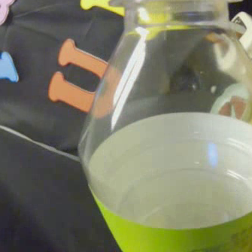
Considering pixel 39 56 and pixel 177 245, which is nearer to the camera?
pixel 177 245

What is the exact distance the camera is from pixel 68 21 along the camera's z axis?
2.576 ft

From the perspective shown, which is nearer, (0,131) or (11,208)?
(11,208)

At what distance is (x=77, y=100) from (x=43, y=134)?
0.337 meters

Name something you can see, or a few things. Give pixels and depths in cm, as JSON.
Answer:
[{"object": "bottle", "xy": [183, 135], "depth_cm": 5.8}]

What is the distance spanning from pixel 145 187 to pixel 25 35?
1.014 meters

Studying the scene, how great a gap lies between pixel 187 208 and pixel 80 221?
92.7 centimetres

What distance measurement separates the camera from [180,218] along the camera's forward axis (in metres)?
0.059

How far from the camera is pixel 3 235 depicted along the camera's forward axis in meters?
0.708

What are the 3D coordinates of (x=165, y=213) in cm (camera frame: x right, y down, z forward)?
(1.0, 2.6, 6.0)

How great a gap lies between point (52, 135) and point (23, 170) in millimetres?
305

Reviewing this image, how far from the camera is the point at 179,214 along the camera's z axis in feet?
0.193

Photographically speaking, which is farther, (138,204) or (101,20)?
(101,20)

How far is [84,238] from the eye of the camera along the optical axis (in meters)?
0.822

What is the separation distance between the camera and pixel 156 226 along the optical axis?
6.2cm

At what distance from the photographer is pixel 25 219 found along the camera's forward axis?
31.32 inches

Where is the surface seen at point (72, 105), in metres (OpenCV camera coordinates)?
(-0.236, -0.107, 1.040)

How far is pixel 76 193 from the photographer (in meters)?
0.963
